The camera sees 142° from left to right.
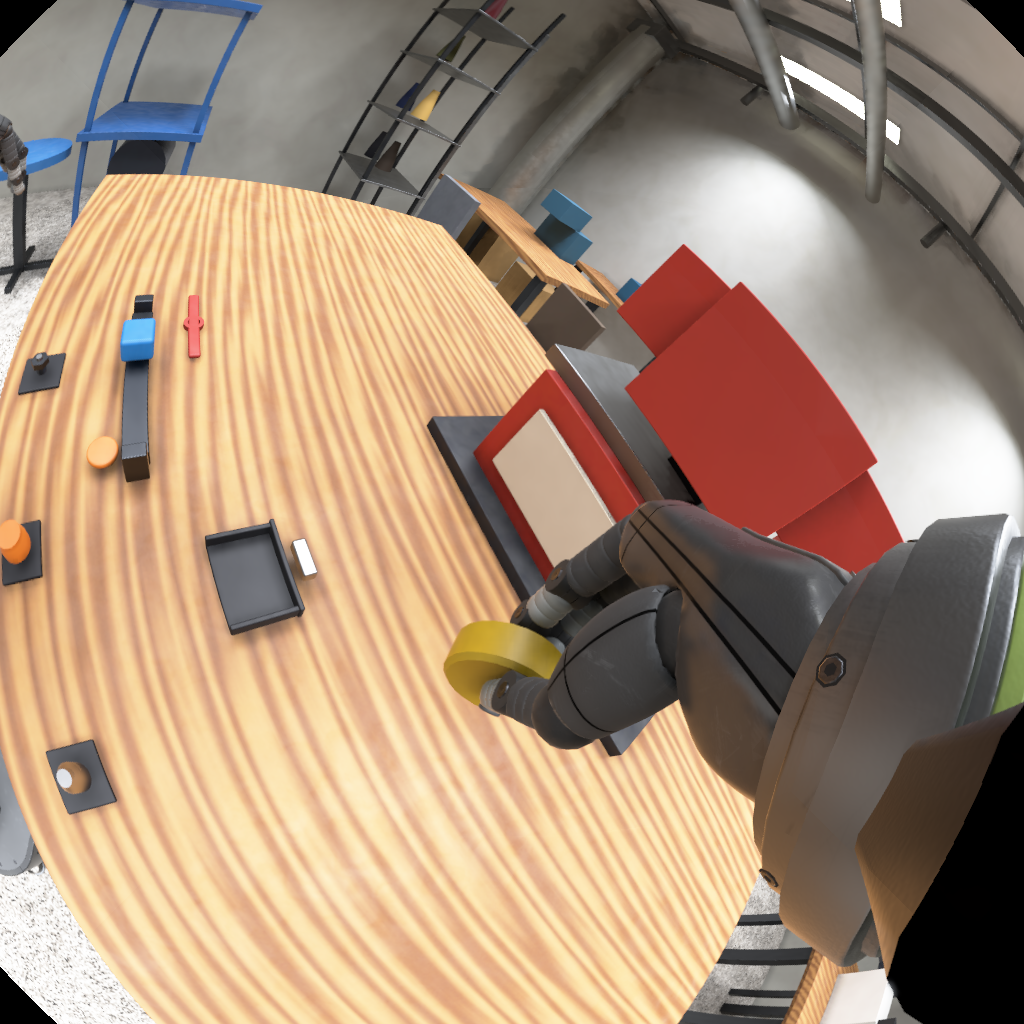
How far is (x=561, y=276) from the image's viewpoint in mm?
2130

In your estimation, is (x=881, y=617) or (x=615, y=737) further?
(x=615, y=737)

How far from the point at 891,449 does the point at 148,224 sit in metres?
3.773

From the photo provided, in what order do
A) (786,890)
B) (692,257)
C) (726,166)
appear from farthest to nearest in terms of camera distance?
(726,166) > (692,257) > (786,890)

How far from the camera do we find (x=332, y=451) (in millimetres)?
529

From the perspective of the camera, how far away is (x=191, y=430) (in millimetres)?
405

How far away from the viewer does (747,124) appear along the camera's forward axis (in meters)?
1.962

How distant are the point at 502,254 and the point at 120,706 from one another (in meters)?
3.869

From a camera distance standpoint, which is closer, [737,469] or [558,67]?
[737,469]

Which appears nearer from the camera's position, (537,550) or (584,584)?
(584,584)

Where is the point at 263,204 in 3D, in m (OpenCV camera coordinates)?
(-0.668, -0.826, 0.747)

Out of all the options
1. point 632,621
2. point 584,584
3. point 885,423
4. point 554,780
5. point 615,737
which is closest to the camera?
point 632,621

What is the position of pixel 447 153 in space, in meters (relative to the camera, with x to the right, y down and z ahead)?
(-0.416, -2.312, 1.932)

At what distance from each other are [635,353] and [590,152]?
2.287 m

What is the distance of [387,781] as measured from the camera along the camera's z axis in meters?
0.348

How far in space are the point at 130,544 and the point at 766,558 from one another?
0.504 meters

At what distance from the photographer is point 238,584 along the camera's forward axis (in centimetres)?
36.0

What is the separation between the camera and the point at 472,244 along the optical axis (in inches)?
120.09

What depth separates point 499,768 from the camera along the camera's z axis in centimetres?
42.6

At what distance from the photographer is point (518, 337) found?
3.579 feet

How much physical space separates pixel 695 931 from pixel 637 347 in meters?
3.634

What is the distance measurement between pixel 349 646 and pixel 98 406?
17.92 inches

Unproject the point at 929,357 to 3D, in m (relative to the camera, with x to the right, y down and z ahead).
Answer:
(2.890, -1.069, 1.652)
